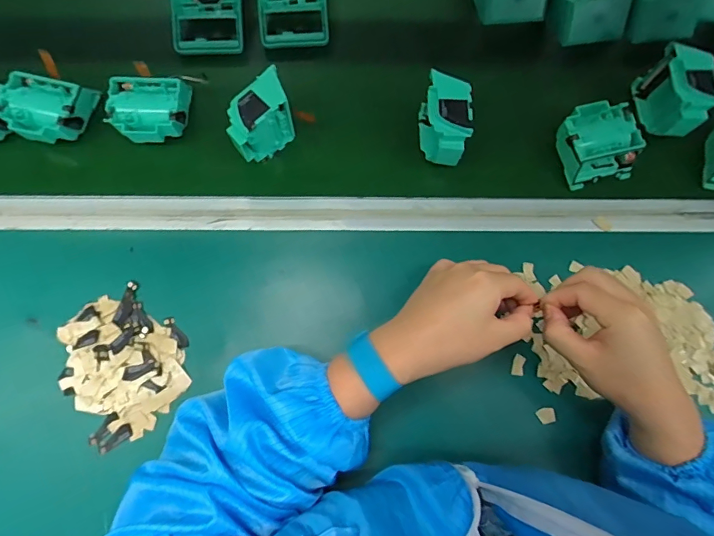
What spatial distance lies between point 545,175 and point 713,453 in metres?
0.315

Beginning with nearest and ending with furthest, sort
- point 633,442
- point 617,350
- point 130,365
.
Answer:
point 617,350 < point 633,442 < point 130,365

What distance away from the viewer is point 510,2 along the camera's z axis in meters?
0.483

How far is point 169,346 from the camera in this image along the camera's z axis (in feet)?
1.454

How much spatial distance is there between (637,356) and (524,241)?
184mm

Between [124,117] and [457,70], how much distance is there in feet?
1.277

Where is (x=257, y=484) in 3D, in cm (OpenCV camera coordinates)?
(-7.1, 15.5, 31.8)

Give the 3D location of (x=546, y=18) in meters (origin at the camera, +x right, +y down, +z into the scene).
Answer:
(0.216, -0.285, 0.508)

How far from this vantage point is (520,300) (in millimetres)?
385

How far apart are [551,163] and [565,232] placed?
0.265ft

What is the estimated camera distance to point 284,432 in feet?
1.053

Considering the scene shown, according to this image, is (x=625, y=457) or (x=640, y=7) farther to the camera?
(x=640, y=7)

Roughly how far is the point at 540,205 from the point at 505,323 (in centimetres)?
19.7

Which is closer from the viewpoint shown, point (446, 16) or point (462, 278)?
point (462, 278)

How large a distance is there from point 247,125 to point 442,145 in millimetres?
195

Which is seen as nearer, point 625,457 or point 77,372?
point 625,457

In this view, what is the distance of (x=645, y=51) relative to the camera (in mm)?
462

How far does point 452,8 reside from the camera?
0.538 metres

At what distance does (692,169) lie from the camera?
0.482m

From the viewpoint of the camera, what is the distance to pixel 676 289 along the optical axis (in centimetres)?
46.8

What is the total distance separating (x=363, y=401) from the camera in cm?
33.6

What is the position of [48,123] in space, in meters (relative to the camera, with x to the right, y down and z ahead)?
(-0.323, -0.152, 0.466)

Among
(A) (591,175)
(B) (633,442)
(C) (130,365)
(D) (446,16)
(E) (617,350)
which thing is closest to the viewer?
(E) (617,350)
